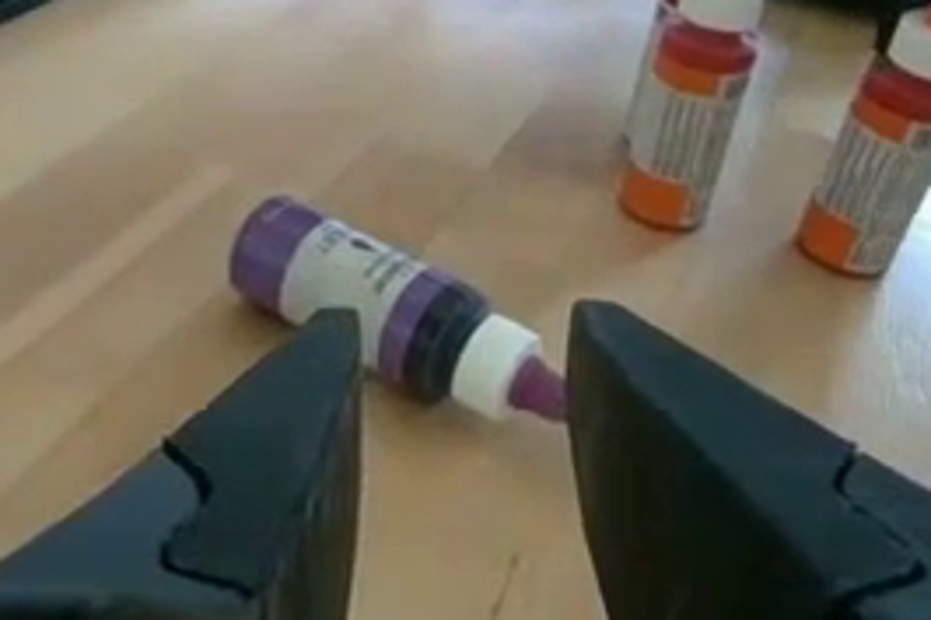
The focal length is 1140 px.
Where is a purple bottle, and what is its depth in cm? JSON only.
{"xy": [446, 348], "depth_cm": 31.9}
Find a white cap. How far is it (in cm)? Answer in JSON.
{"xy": [929, 54], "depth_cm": 37.4}
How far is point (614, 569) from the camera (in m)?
0.090
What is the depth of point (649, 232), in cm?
43.2
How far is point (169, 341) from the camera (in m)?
0.348
